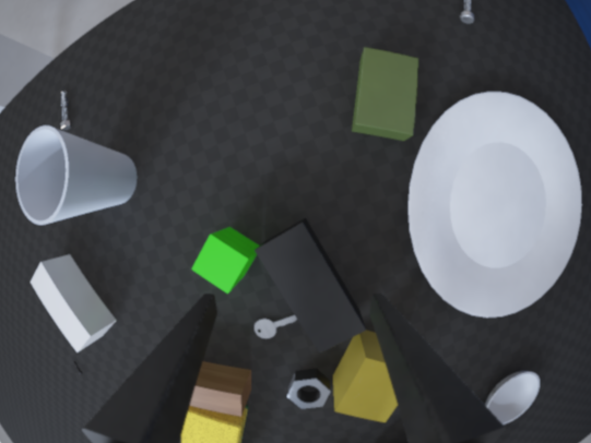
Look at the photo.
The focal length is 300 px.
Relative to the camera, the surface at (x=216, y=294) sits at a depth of 0.285 meters.
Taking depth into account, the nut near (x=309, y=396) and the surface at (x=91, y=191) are 0.289 meters apart.
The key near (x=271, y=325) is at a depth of 0.280 meters.
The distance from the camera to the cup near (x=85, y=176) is 0.192 meters.
